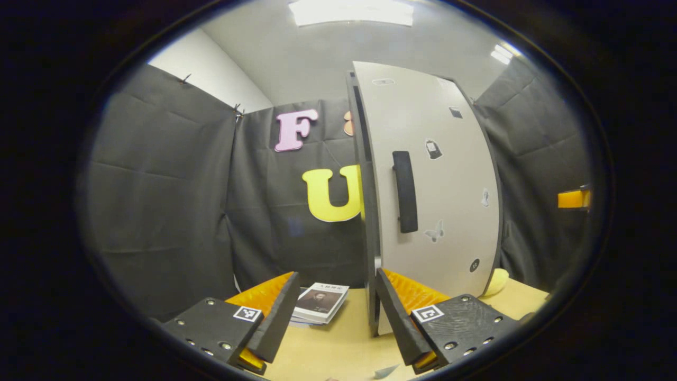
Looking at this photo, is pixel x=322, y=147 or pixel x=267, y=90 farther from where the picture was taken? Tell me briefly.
The more distant is pixel x=267, y=90.
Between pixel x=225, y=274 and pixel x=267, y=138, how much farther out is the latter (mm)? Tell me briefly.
Pixel x=267, y=138 is 293 mm farther back.
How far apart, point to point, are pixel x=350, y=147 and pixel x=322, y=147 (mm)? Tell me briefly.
Straight line: 169 mm.
